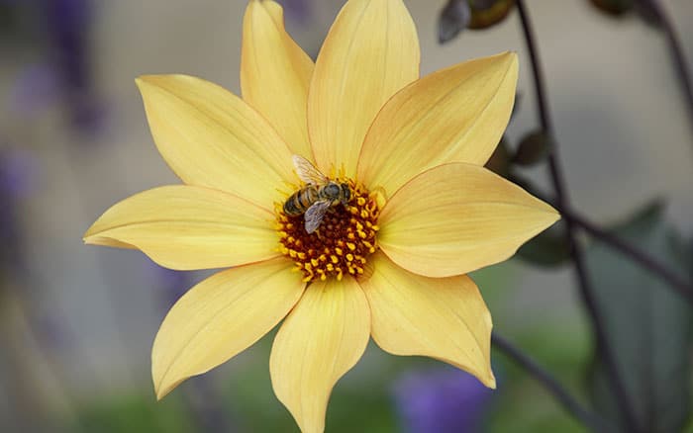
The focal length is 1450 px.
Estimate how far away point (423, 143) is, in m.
0.27
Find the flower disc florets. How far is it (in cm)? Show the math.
Location: (333, 237)
Endpoints: (291, 258), (379, 212)
Span in the image = √((379 - 291)² + (258 - 212)²) = 99 px
Actual span ≈ 1.9 cm
Depth = focal length × actual span / span in the image = 1450 × 1.9 / 99 = 27.8 cm
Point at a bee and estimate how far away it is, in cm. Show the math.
Location: (314, 195)
Endpoints: (313, 231), (314, 166)
Span in the image = √((314 - 313)² + (231 - 166)²) = 65 px
Actual span ≈ 1.3 cm
Depth = focal length × actual span / span in the image = 1450 × 1.3 / 65 = 29.0 cm
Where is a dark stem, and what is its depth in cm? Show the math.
Location: (549, 384)
Endpoints: (492, 333), (605, 431)
Span in the image = √((605 - 492)² + (431 - 333)²) = 150 px
Actual span ≈ 3.0 cm
Depth = focal length × actual span / span in the image = 1450 × 3.0 / 150 = 29.0 cm
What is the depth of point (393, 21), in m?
0.27
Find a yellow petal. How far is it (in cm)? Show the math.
Location: (189, 228)
Endpoints: (94, 222), (276, 234)
Span in the image = √((276 - 94)² + (234 - 222)²) = 182 px
Actual span ≈ 3.5 cm
Depth = focal length × actual span / span in the image = 1450 × 3.5 / 182 = 27.9 cm
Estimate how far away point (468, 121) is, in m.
0.26
